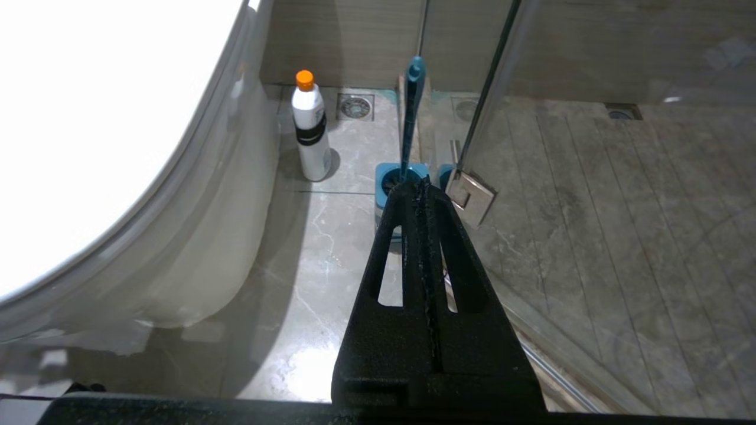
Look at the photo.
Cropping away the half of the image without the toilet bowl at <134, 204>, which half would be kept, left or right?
left
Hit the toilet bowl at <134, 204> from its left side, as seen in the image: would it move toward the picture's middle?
yes
